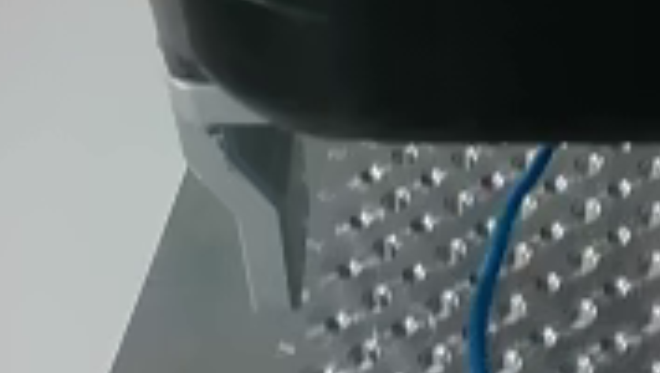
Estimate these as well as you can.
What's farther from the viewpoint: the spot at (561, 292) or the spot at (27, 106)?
Probably the spot at (27, 106).
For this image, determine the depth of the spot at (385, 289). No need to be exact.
It's roughly 334 millimeters from the lens.
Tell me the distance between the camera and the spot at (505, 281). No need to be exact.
The camera is 329 millimeters from the spot at (505, 281).
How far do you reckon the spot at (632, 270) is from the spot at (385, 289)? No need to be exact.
That's roughly 72 millimeters.
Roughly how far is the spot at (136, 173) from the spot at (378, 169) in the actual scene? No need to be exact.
Around 957 millimeters.
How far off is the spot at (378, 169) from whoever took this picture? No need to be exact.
I'd estimate 371 millimeters.
